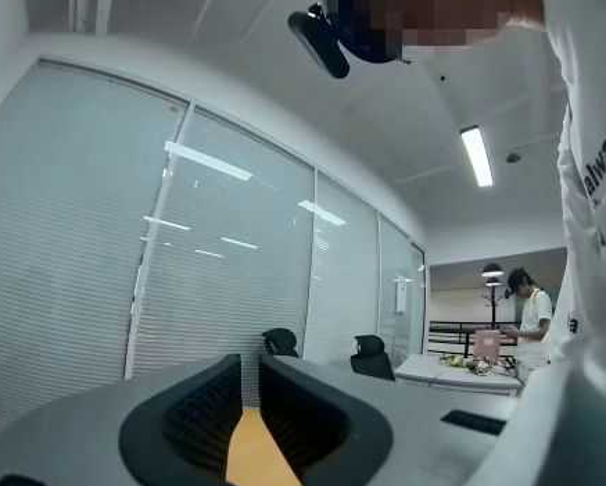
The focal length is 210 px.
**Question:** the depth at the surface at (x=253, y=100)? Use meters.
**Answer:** 1.45 m

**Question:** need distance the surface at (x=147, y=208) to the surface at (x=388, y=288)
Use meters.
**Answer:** 2.50 m

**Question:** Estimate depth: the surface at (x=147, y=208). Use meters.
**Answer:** 0.83 m

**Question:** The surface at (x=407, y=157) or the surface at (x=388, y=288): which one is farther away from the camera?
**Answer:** the surface at (x=407, y=157)

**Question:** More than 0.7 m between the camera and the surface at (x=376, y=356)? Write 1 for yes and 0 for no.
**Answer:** 1

